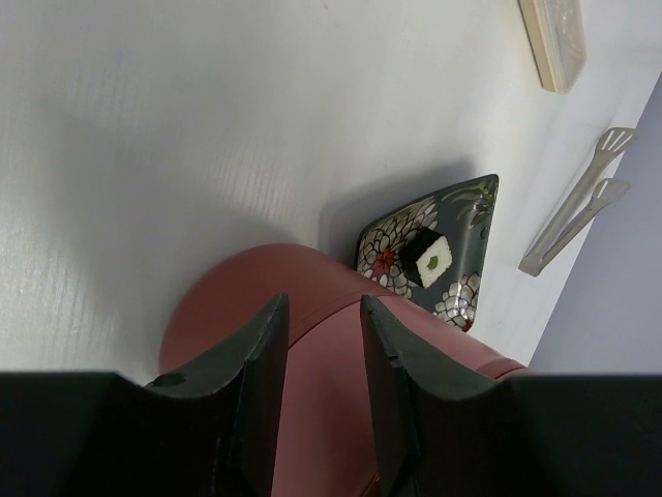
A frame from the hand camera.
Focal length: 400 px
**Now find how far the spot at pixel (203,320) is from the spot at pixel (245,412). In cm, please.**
15.9 cm

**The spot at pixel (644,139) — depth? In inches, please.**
29.3 in

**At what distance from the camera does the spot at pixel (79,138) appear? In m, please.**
0.177 m

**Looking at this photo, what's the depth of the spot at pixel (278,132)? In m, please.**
0.243 m

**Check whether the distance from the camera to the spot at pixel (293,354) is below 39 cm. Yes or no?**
yes

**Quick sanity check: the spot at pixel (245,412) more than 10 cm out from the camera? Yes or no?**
no

